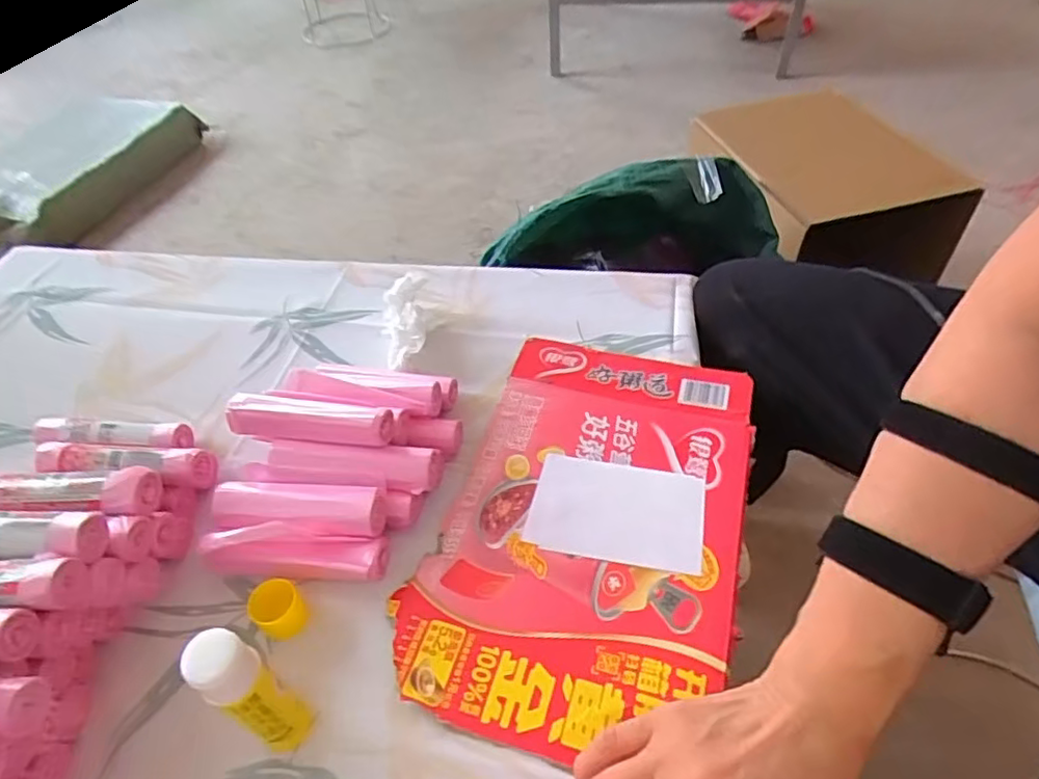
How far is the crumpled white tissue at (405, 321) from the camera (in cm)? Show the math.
Opposite edges: (403, 274), (405, 366)
Real size: about 8.4 cm
Size in the image = sqrt((405 - 403)^2 + (366 - 274)^2) = 92 px
Focal length: about 640 px
Depth = focal length * real size / size in the image = 640 * 8.4 / 92 = 58.4 cm
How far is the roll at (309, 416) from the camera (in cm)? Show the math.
Opposite edges: (225, 412), (392, 431)
Real size: about 12.3 cm
Size in the image = sqrt((392 - 225)^2 + (431 - 412)^2) = 168 px
Depth = focal length * real size / size in the image = 640 * 12.3 / 168 = 46.9 cm
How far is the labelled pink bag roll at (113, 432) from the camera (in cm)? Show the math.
Opposite edges: (32, 429), (195, 436)
Real size: about 13.1 cm
Size in the image = sqrt((195 - 32)^2 + (436 - 429)^2) = 163 px
Depth = focal length * real size / size in the image = 640 * 13.1 / 163 = 51.4 cm
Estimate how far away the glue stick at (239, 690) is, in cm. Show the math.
Opposite edges: (188, 641), (308, 737)
Real size: about 8.0 cm
Size in the image = sqrt((308 - 188)^2 + (737 - 641)^2) = 154 px
Depth = focal length * real size / size in the image = 640 * 8.0 / 154 = 33.2 cm
